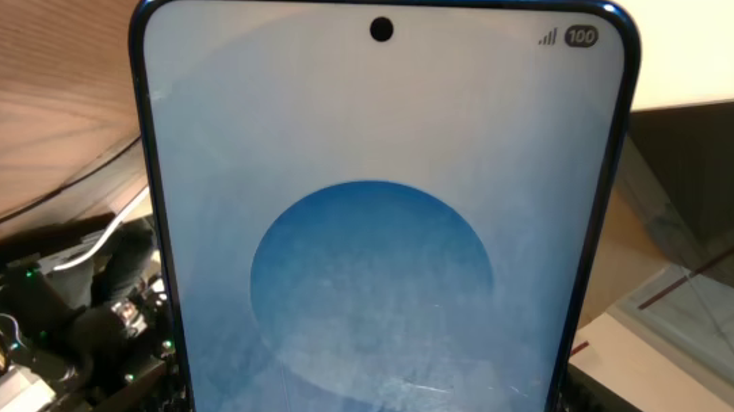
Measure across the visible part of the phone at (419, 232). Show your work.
Actual size ≈ 7.7 cm
Endpoints: (158, 228), (597, 235)
Apparent size = sqrt((597 - 158)^2 + (235 - 228)^2) = 439 px
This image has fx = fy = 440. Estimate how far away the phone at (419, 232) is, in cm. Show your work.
Distance from the camera = focal length * actual size / apparent size = 440 * 7.7 / 439 = 7.7 cm
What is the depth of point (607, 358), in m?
2.851
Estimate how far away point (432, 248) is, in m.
0.077
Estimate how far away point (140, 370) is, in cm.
45.8
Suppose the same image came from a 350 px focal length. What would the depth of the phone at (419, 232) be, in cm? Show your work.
Distance from the camera = focal length * actual size / apparent size = 350 * 7.7 / 439 = 6.1 cm
